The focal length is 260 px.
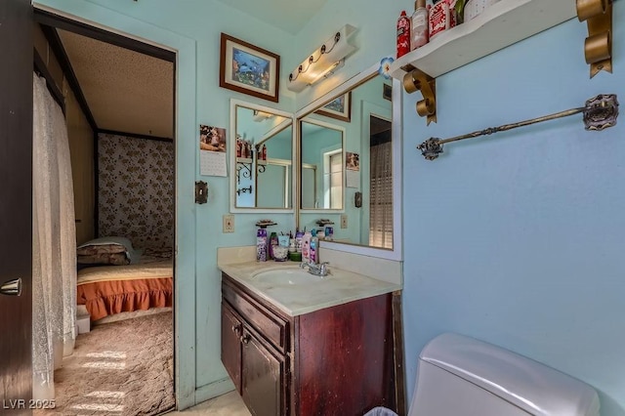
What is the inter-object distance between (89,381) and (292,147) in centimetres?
215

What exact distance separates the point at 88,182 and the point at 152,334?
2687 millimetres

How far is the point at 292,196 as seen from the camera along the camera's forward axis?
6.60 feet

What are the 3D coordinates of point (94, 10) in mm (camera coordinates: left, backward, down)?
(1093, -1320, -990)

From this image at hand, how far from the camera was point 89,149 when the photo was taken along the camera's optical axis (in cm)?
397

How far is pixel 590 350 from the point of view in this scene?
28.6 inches

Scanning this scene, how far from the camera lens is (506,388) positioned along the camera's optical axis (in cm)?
72

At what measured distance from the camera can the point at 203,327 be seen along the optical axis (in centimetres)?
163

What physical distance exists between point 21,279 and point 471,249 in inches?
62.6

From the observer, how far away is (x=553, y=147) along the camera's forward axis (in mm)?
783

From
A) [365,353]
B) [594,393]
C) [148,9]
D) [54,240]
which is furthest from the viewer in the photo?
[54,240]

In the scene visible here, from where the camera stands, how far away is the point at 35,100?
1.49 meters

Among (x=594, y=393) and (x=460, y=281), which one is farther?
(x=460, y=281)

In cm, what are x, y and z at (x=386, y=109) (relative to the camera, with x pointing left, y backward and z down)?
(-36, -130, -48)

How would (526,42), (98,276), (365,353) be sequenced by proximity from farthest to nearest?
(98,276) → (365,353) → (526,42)

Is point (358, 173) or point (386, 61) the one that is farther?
point (358, 173)

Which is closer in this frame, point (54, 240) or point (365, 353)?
point (365, 353)

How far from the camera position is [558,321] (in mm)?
783

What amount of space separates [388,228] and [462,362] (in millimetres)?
600

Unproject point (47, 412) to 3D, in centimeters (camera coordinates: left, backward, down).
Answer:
(153, -152, 118)

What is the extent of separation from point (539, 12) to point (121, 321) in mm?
3707

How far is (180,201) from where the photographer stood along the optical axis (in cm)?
156

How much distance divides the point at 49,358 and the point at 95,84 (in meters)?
2.77
